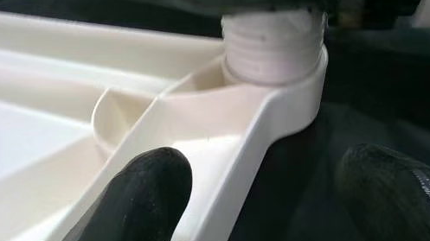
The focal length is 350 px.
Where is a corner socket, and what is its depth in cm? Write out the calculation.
Location: (271, 56)
Opposite edges: (224, 51), (321, 45)
Size in the image = √((321 - 224)² + (51 - 45)²) = 97 px
Physical size ≈ 4.1 cm
Depth = focal length · physical size / size in the image = 350 · 4.1 / 97 = 14.8 cm
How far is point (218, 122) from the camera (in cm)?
15.1
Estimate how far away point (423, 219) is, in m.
0.065
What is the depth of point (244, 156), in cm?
13.2
